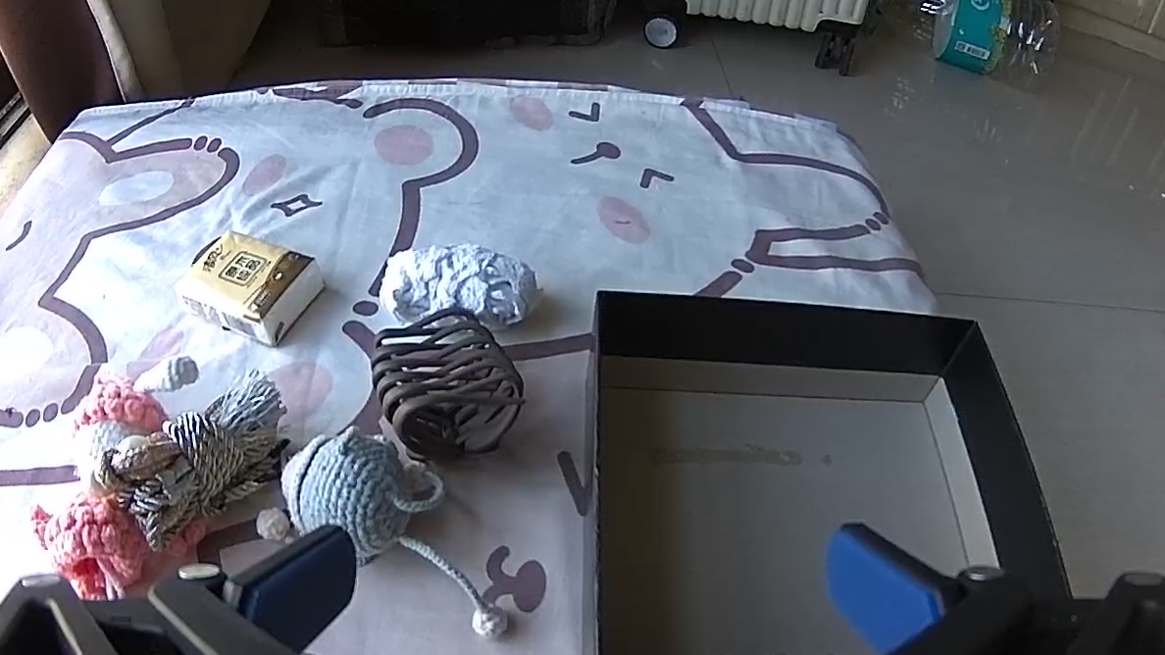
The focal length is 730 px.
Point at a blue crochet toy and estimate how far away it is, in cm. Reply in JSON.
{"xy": [351, 478], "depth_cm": 27.9}
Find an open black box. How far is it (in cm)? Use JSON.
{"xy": [789, 327], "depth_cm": 34.3}
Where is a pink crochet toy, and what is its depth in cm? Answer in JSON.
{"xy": [101, 512], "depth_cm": 25.4}
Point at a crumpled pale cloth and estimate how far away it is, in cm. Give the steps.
Position in the image: (460, 281)
Opposite edges: (382, 280), (538, 288)
Span in pixels = √((538 - 382)² + (288 - 280)²) = 156 px
Physical span ≈ 8.2 cm
Depth = focal length × physical span / span in pixels = 730 × 8.2 / 156 = 38.4 cm
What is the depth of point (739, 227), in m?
0.475
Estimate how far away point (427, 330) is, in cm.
34.5
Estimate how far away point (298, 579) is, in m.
0.101
